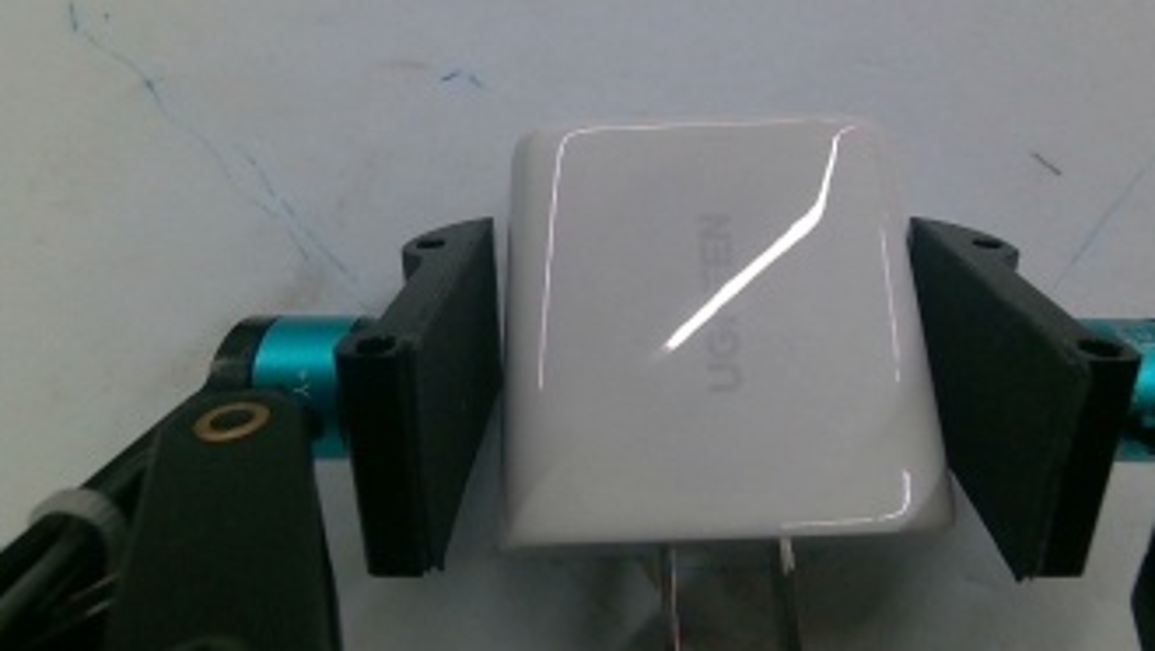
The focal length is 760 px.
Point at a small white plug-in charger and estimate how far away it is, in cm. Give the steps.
Pixel: (722, 414)
Edges: (714, 122), (729, 535)
Size in the image = √((729 − 714)² + (535 − 122)²) = 413 px
Real size ≈ 4.5 cm
Depth = focal length × real size ÷ size in the image = 760 × 4.5 ÷ 413 = 8.3 cm
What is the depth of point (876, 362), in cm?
7.8
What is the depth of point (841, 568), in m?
0.094
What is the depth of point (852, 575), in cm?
9.4
